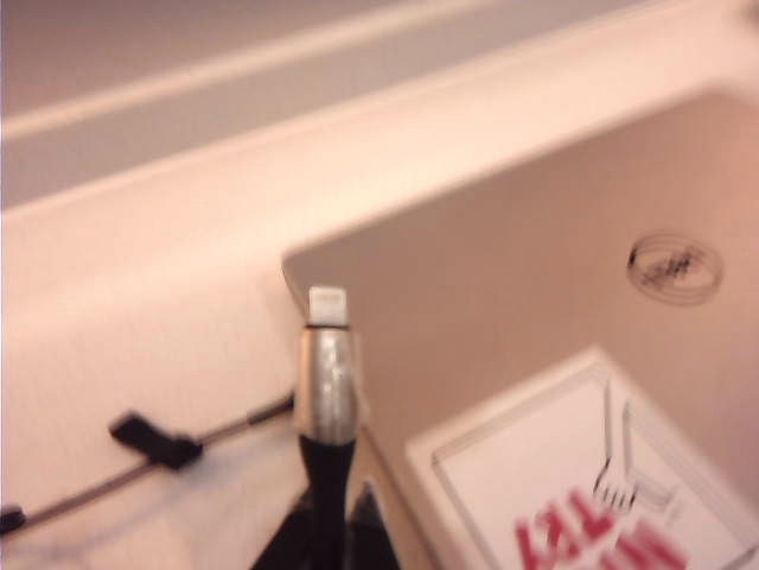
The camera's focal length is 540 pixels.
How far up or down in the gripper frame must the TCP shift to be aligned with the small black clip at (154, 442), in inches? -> Move 3.6 inches down.
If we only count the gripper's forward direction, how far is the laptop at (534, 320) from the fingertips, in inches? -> About 5.5 inches, forward only.
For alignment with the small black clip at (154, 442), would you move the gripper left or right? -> Left, judging by the image.
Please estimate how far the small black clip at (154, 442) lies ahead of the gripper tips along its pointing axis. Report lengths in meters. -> Approx. 0.105 meters.
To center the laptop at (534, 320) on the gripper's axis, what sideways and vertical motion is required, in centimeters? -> Move the gripper 7.3 centimeters right and 5.1 centimeters down.
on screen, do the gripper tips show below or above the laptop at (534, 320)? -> The gripper tips appear below the laptop at (534, 320) in the image.
